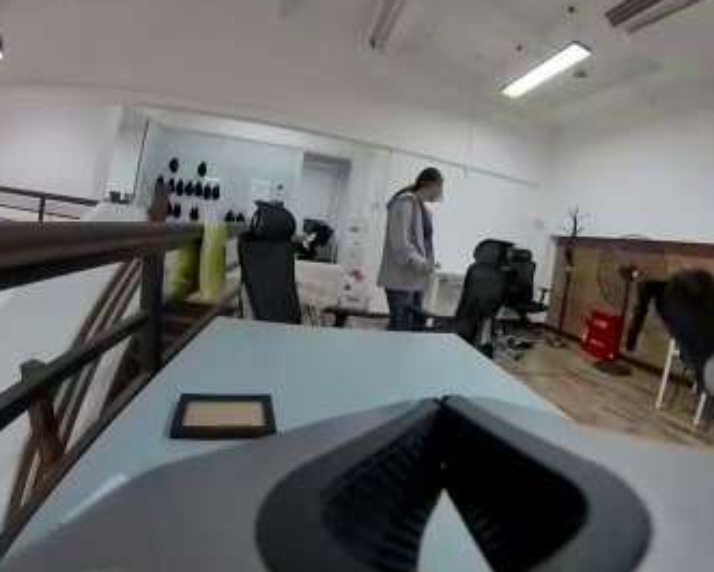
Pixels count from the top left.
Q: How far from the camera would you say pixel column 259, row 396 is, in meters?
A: 0.565 m.
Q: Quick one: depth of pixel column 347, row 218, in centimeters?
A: About 480.5 cm.
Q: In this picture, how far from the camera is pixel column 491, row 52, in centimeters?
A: The camera is 285.7 cm from pixel column 491, row 52.
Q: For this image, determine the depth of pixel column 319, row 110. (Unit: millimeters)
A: That's 3335 mm.
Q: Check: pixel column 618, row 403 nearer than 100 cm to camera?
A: No.
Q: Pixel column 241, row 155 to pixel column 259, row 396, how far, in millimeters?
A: Close to 4967 mm.
